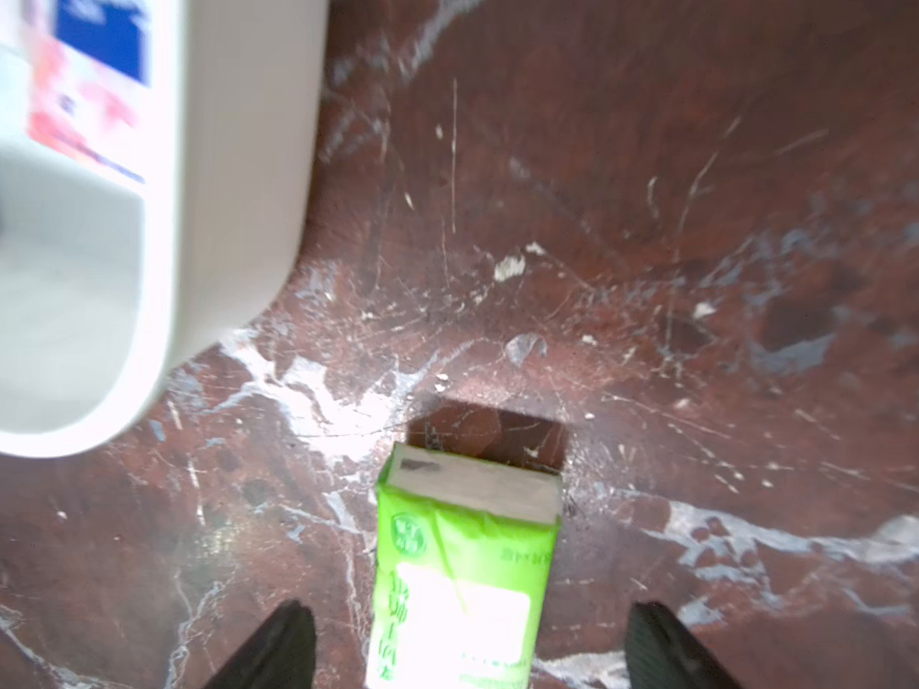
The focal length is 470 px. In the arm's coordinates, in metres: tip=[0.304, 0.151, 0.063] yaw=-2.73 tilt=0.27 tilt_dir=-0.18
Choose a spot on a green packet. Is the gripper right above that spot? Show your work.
Green packet: pixel (468, 516)
Where the gripper would land: (499, 516)
Offset right in the image ≈ -0.008 m
Offset up in the image ≈ -0.001 m
Image right, in the arm's axes = (cos(yaw), sin(yaw)) = (cos(-2.73), sin(-2.73)) = (-0.916, -0.400)
Image up, in the arm's axes = (-sin(yaw), cos(yaw)) = (0.400, -0.916)
Move = offset right * image right + offset up * image up = -0.008 * (-0.916, -0.400) + (-0.001) * (0.400, -0.916) = (0.007, 0.004) m
Target = tip + move = (0.304, 0.151) + (0.007, 0.004) = (0.311, 0.155) m
Length of the move = sqrt(0.007^2 + 0.004^2) = 0.008 m
Lined up (within 0.02 m)? 0.008 < 0.02, so yes
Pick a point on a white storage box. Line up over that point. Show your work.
White storage box: pixel (20, 345)
Where the gripper would land: (499, 516)
Offset right in the image ≈ -0.125 m
Offset up in the image ≈ 0.040 m
Image right, in the arm's axes = (cos(yaw), sin(yaw)) = (cos(-2.73), sin(-2.73)) = (-0.916, -0.400)
Image up, in the arm's axes = (-sin(yaw), cos(yaw)) = (0.400, -0.916)
Move = offset right * image right + offset up * image up = -0.125 * (-0.916, -0.400) + 0.040 * (0.400, -0.916) = (0.131, 0.013) m
Target = tip + move = (0.304, 0.151) + (0.131, 0.013) = (0.435, 0.164) m
Length of the move = sqrt(0.131^2 + 0.013^2) = 0.132 m
Lined up before moving (within 0.02 m)? 0.132 >= 0.02, so no
